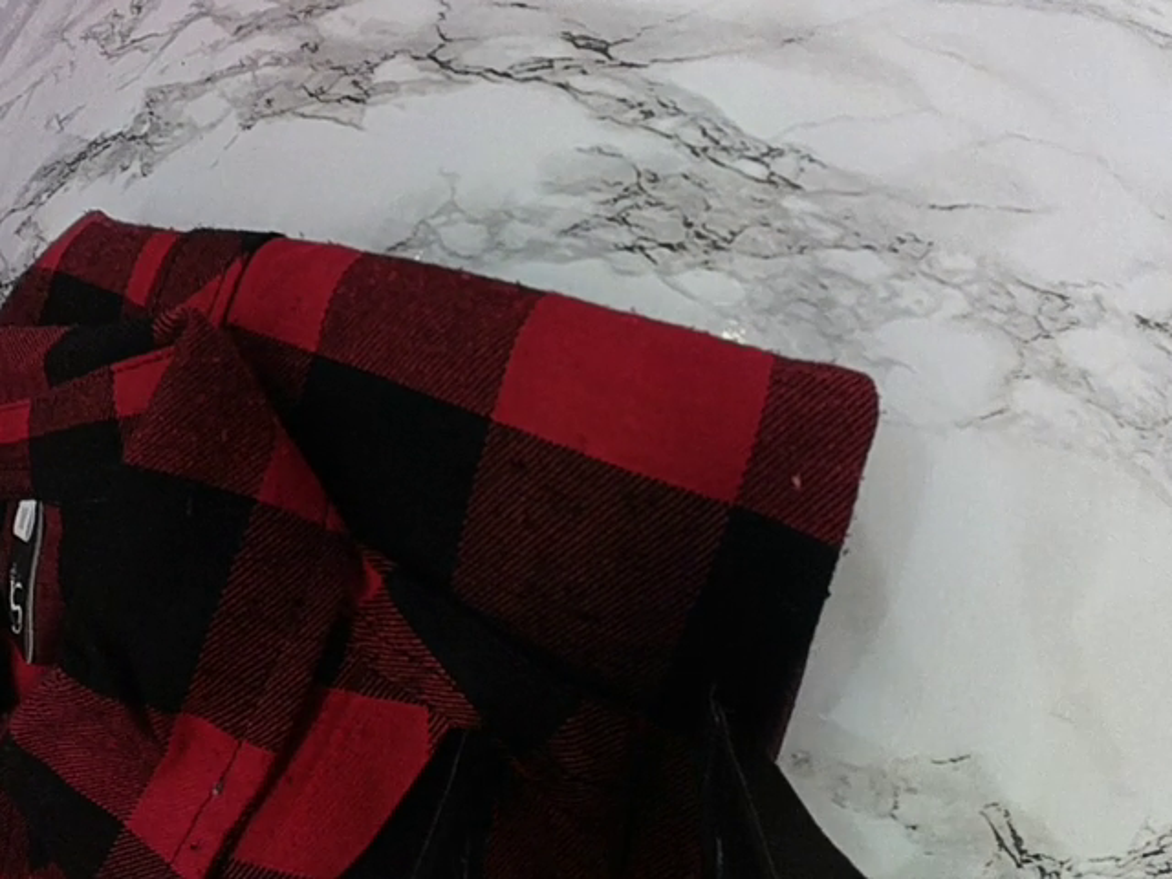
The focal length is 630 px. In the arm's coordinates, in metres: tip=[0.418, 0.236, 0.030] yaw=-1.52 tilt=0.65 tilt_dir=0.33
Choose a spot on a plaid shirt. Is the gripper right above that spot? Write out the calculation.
Plaid shirt: at (436, 566)
Where the gripper would land: (577, 755)
Error right in the image ≈ -0.023 m
Error up in the image ≈ 0.031 m
Image right, in the arm's axes = (cos(yaw), sin(yaw)) = (cos(-1.52), sin(-1.52)) = (0.051, -0.999)
Image up, in the arm's axes = (-sin(yaw), cos(yaw)) = (0.999, 0.051)
Move = error right × image right + error up × image up = -0.023 × (0.051, -0.999) + 0.031 × (0.999, 0.051) = (0.030, 0.025) m
New position = tip + move = (0.418, 0.236) + (0.030, 0.025) = (0.448, 0.261) m
Length of the move = √(0.030² + 0.025²) = 0.039 m
Lined up (within 0.02 m)? 0.039 ≥ 0.02, so no
